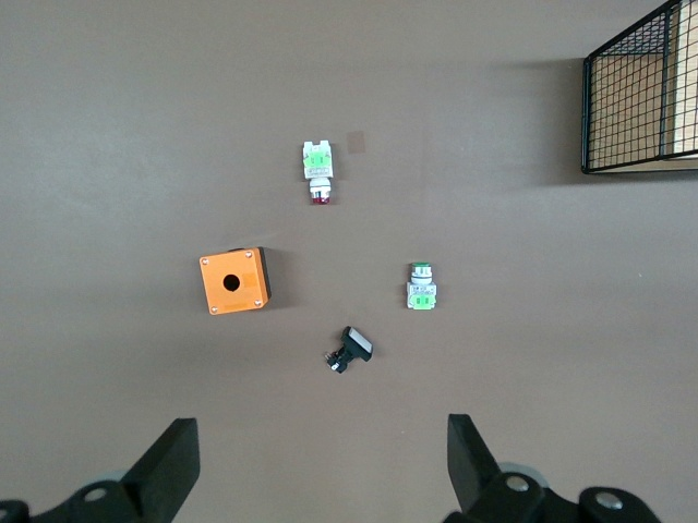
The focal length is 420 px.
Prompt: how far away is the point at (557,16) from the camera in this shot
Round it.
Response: From the lens, the point at (557,16) is about 57 centimetres away.

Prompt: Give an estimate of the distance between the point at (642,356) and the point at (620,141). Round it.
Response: The actual distance between the point at (642,356) and the point at (620,141) is close to 32 centimetres.

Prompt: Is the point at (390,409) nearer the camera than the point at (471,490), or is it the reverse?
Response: Looking at the point at (390,409) and the point at (471,490), the camera sits closer to the point at (471,490).

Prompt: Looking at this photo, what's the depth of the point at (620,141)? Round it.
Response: The point at (620,141) lies at roughly 54 centimetres from the camera.

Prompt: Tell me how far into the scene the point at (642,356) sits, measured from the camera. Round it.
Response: In this image, the depth of the point at (642,356) is roughly 63 centimetres.

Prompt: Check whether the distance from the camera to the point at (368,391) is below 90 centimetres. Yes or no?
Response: yes

